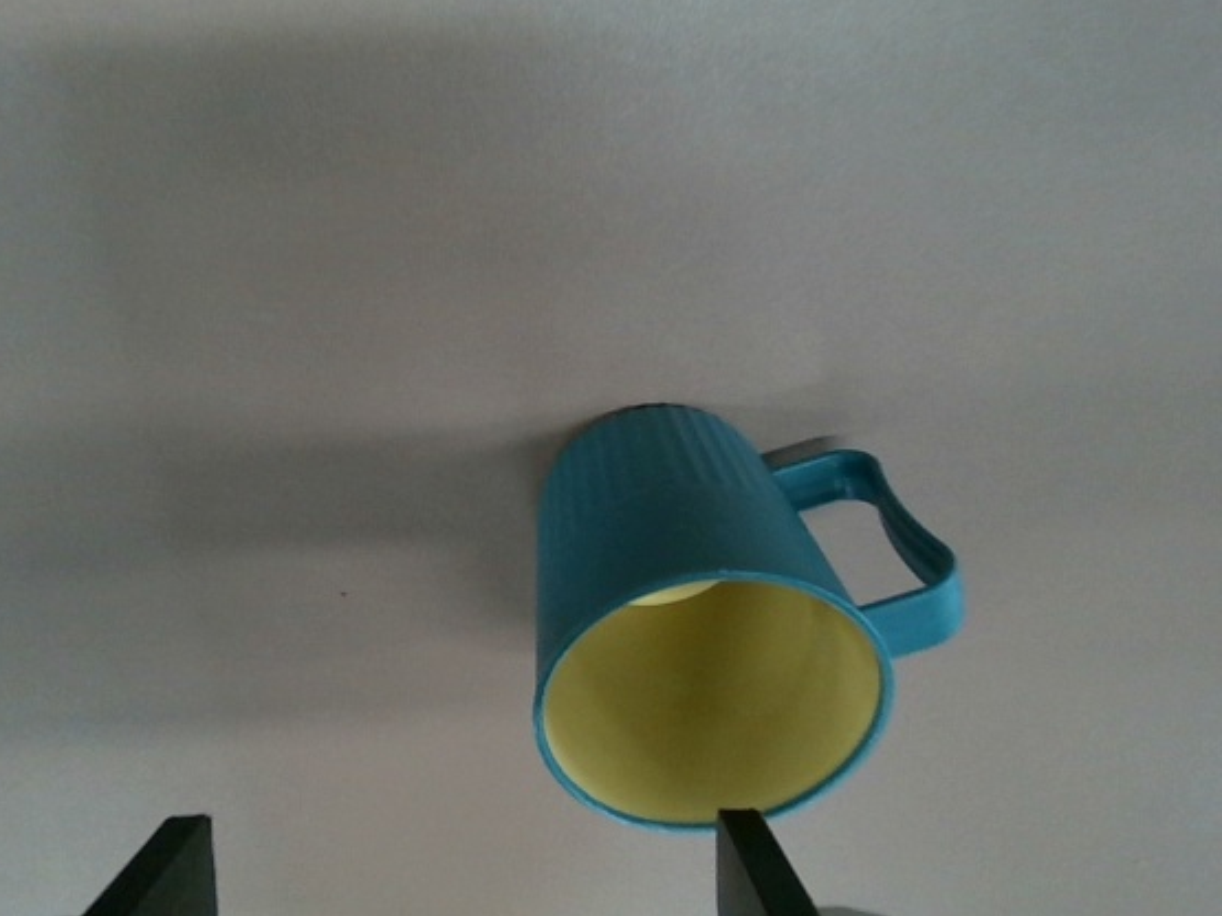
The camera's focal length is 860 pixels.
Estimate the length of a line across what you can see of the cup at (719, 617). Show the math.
Real size ≈ 10.1 cm
Opposite edges: (537, 615), (960, 621)
Size in the image = √((960 - 537)² + (621 - 615)²) = 423 px
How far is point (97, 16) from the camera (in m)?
0.211
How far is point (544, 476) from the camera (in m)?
0.275
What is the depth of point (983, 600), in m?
0.298
